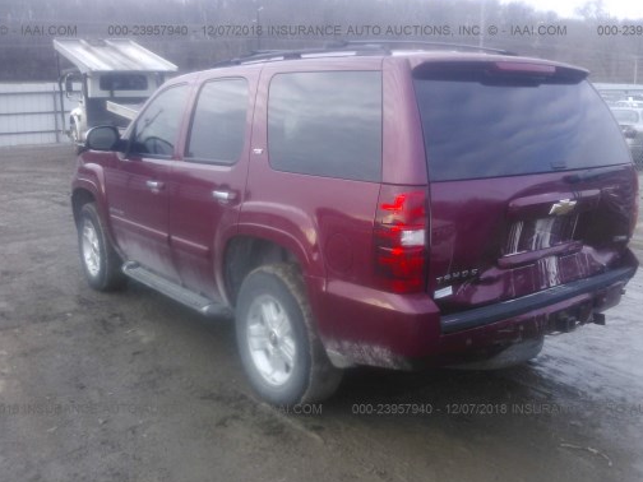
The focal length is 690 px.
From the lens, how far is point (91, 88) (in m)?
18.7

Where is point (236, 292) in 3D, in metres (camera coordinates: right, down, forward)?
(-0.54, 0.33, 4.35)

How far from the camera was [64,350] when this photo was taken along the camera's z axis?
16.4ft

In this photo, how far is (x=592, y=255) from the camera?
152 inches

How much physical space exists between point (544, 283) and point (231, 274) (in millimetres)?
1882

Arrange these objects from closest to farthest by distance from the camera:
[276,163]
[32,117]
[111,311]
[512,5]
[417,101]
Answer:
[417,101] < [276,163] < [111,311] < [32,117] < [512,5]

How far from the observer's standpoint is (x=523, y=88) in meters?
3.61

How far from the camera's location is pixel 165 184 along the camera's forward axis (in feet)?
15.7

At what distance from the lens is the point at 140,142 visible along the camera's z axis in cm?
529

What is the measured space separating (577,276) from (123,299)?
4033 mm

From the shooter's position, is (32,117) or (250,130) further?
(32,117)

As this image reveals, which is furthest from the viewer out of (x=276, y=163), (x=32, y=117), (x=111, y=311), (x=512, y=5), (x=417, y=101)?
(x=512, y=5)

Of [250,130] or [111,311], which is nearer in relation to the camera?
[250,130]

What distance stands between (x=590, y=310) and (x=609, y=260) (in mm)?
420

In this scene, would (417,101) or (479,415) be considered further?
(479,415)

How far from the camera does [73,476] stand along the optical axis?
133 inches

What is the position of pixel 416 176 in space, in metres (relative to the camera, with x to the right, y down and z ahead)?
(0.42, -0.29, 3.05)

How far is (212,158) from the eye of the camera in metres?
4.39

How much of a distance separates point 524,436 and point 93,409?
2473mm

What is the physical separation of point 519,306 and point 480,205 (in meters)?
0.58

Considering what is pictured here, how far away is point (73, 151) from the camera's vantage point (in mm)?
23034

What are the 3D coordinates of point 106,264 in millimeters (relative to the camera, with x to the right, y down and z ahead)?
(-1896, 209, 6123)

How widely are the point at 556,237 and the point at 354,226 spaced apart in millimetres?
1176
